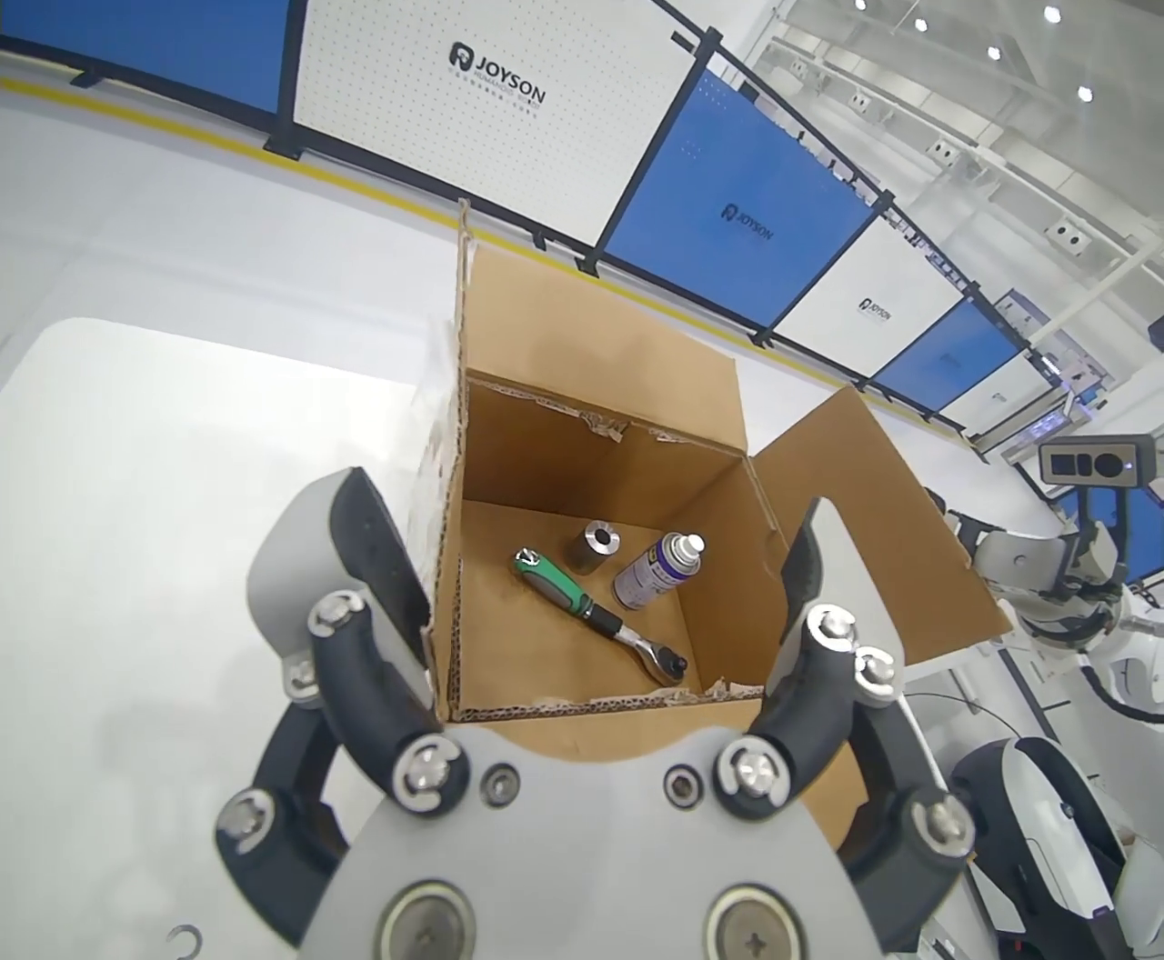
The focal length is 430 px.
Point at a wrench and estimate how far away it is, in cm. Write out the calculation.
Location: (588, 612)
Edges: (514, 556), (683, 678)
Apparent size = √((683 − 514)² + (678 − 556)²) = 208 px
Actual size ≈ 20.5 cm
Distance = focal length × actual size / apparent size = 430 × 20.5 / 208 = 42.4 cm
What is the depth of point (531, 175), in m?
2.07
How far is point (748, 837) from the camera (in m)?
0.06
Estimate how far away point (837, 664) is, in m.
0.08
